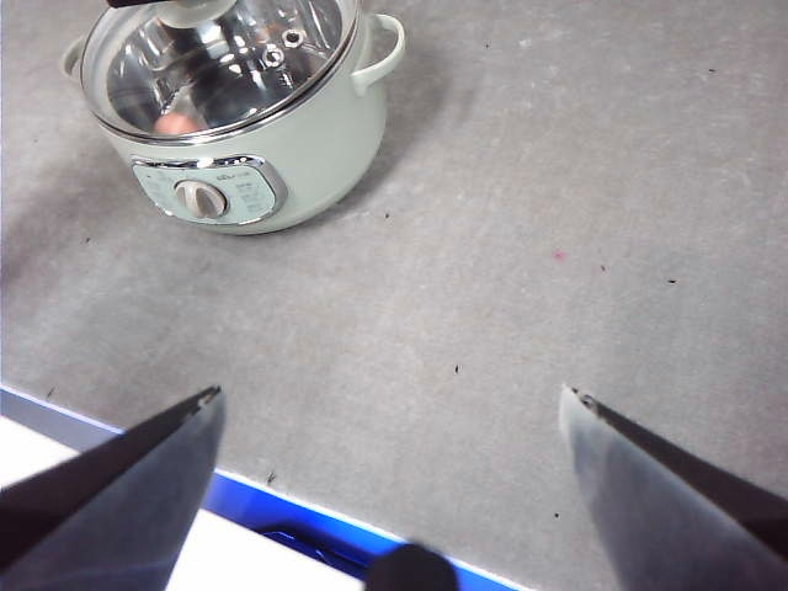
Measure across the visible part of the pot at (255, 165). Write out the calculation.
Physical size ≈ 23.4 cm
Opposite edges: (96, 116), (385, 116)
Size in the image = 385 - 96 = 289 px
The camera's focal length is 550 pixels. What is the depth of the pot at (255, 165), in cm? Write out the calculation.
Distance from the camera = focal length * physical size / size in the image = 550 * 23.4 / 289 = 44.5 cm
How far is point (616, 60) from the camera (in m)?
0.559
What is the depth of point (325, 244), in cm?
50.6
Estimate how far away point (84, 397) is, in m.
0.466
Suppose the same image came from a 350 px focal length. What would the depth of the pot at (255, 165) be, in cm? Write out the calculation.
Distance from the camera = focal length * physical size / size in the image = 350 * 23.4 / 289 = 28.3 cm
